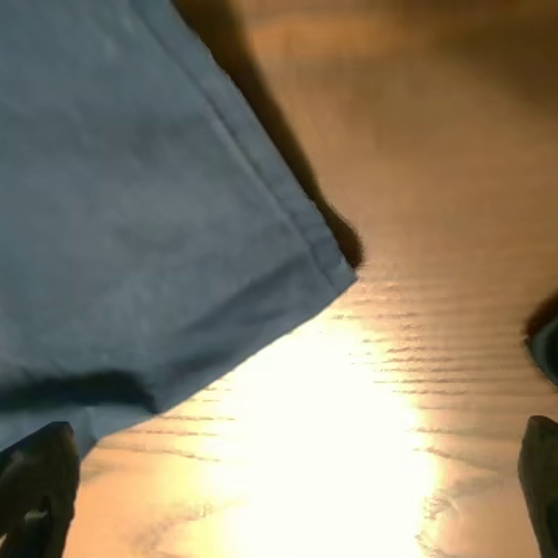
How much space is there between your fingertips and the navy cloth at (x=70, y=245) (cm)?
18.1 cm
